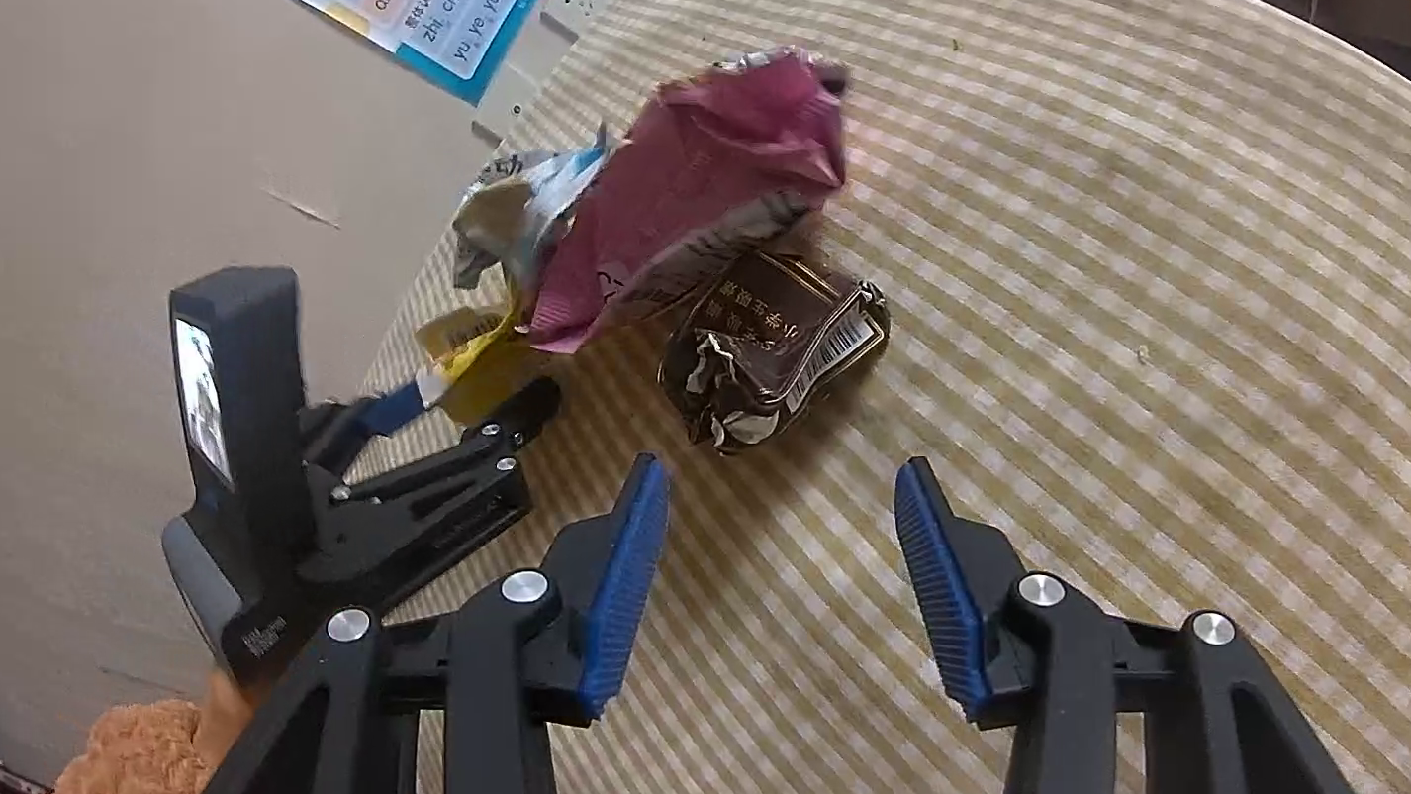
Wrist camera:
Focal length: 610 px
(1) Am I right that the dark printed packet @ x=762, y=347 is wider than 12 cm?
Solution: No.
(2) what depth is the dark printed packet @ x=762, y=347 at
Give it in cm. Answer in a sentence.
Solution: The camera sees the dark printed packet @ x=762, y=347 at a depth of 16.8 cm.
